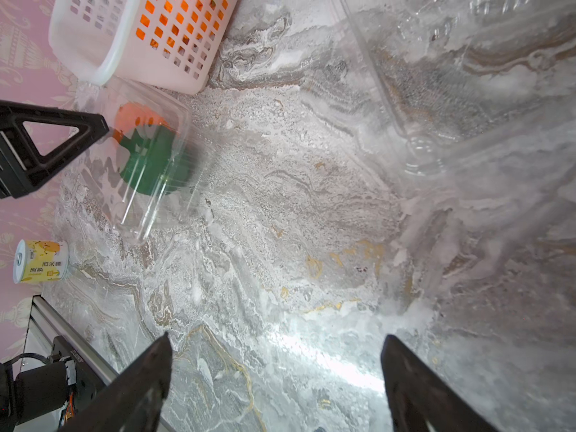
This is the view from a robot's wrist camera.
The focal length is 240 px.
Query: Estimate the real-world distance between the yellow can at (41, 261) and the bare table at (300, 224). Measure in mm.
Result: 520 mm
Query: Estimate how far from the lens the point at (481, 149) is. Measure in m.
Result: 0.147 m
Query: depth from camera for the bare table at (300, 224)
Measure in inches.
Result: 7.9 in
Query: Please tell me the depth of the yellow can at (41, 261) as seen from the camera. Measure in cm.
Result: 41.9 cm
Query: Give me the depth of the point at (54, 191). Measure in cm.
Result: 56.6 cm
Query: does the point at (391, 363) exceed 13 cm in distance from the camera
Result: nope
